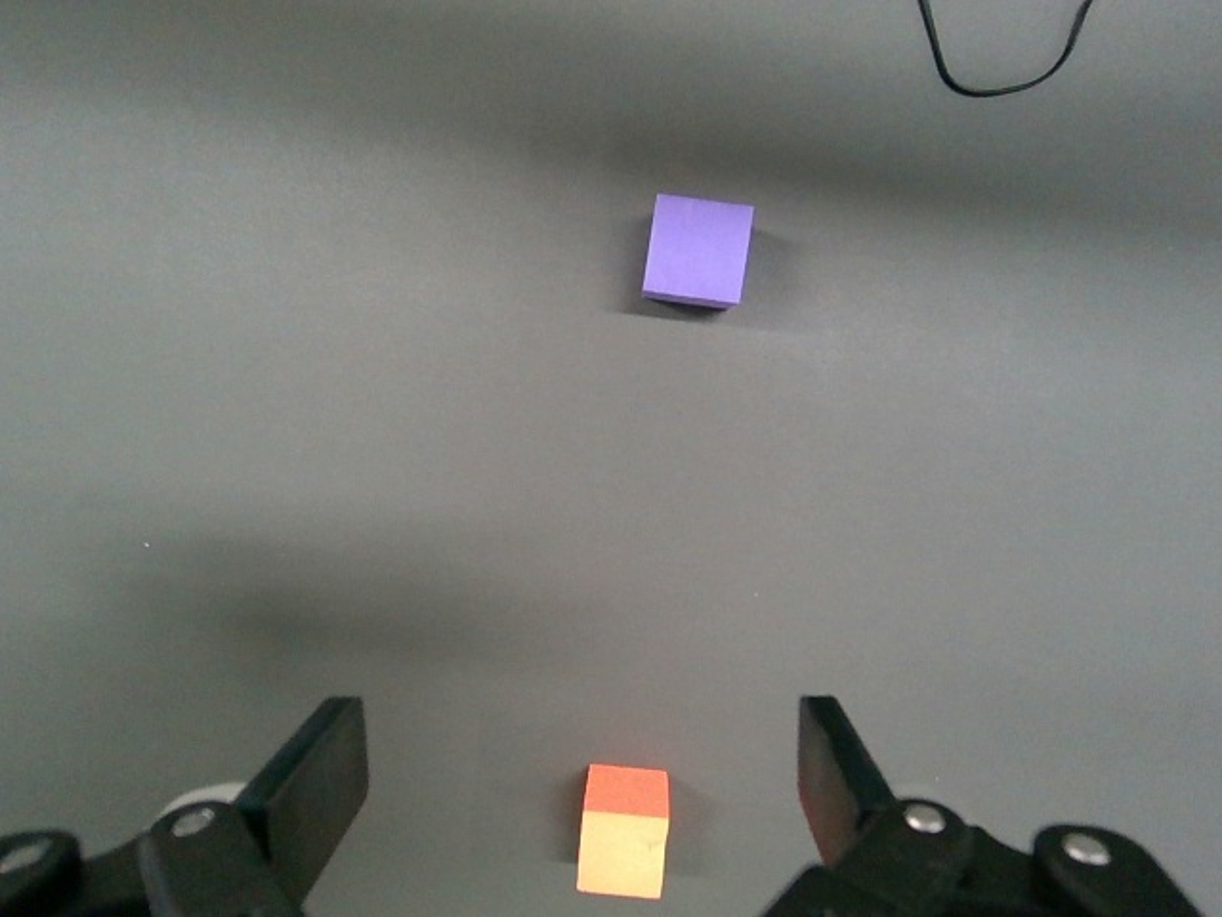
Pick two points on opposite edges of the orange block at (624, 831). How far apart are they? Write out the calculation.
Real size ≈ 5.7 cm
Endpoints: (583, 827), (664, 835)
Apparent size = sqrt((664 - 583)^2 + (835 - 827)^2) = 81 px
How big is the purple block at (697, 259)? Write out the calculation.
Real size ≈ 6.1 cm
Endpoints: (691, 302), (705, 202)
Apparent size = sqrt((705 - 691)^2 + (302 - 202)^2) = 101 px
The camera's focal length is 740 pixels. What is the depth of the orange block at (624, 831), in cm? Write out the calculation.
Distance = focal length * real size / apparent size = 740 * 5.7 / 81 = 52.1 cm
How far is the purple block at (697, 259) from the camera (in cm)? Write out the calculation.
Distance = focal length * real size / apparent size = 740 * 6.1 / 101 = 44.7 cm
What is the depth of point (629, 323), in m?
0.523
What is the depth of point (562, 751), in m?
0.569
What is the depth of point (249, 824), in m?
0.115
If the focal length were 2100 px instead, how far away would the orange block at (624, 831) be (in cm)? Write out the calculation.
Distance = focal length * real size / apparent size = 2100 * 5.7 / 81 = 147.8 cm
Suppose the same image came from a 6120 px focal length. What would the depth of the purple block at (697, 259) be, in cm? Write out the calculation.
Distance = focal length * real size / apparent size = 6120 * 6.1 / 101 = 369.6 cm
